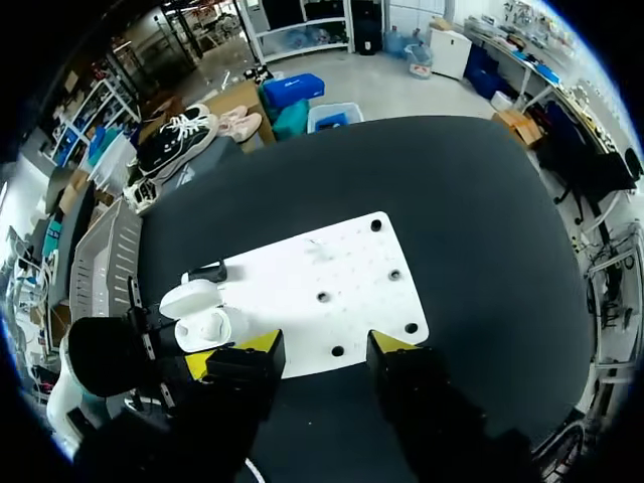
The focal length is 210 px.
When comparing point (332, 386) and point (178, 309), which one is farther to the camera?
point (332, 386)

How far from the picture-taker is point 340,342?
21.0cm

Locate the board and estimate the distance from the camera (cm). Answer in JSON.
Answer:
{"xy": [322, 287], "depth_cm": 23.1}

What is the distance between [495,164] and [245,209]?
1.400ft

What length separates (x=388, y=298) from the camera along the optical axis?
218 millimetres

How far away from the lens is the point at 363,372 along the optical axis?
20.3 centimetres

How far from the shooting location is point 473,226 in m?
0.235

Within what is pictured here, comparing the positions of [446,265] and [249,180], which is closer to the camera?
[446,265]

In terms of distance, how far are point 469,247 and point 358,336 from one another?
0.585 feet

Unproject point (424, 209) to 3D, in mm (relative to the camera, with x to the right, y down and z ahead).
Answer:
(127, -56, 251)

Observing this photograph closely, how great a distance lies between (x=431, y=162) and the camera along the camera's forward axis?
27.4 cm

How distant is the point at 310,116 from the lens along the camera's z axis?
1.107 m

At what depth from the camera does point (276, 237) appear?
0.871 ft

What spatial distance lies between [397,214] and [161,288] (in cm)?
37.9

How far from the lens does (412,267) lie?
0.231 m

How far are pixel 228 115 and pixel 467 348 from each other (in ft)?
3.299

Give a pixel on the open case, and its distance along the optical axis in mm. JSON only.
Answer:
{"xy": [202, 317], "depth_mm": 112}

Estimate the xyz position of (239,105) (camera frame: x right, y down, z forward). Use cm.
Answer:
(-41.2, -70.4, 77.1)

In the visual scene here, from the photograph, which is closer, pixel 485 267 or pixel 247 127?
pixel 485 267
